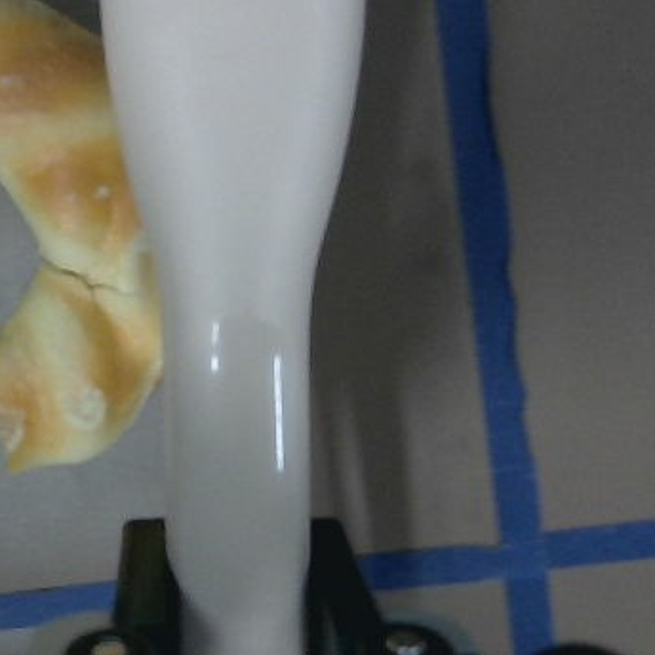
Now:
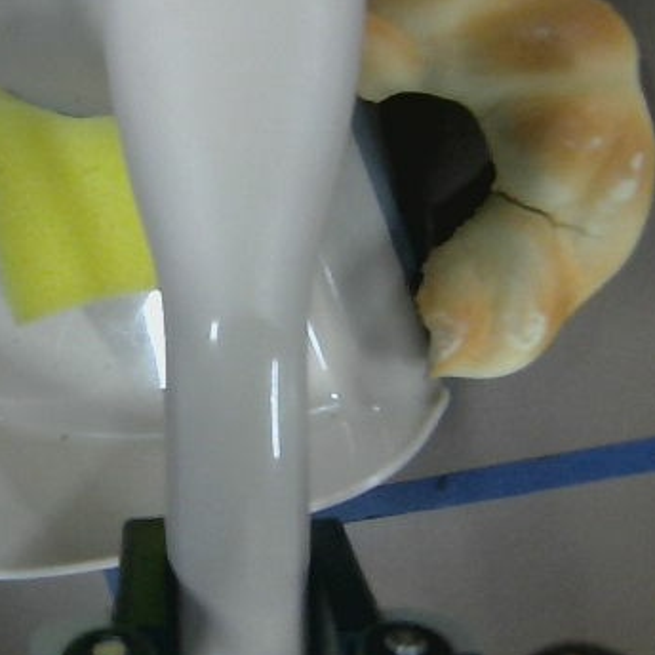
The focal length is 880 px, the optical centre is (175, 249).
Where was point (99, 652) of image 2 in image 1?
on the gripper
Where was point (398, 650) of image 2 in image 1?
on the gripper
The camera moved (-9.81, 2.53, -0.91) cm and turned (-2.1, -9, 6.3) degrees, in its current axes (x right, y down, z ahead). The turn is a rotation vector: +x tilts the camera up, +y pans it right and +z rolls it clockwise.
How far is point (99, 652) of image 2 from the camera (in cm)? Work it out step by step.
In image 1: it moves with the camera, so can't triangulate
Estimated depth ≈ 11.2 cm
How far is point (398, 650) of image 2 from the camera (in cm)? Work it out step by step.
In image 1: it moves with the camera, so can't triangulate
Estimated depth ≈ 11.1 cm
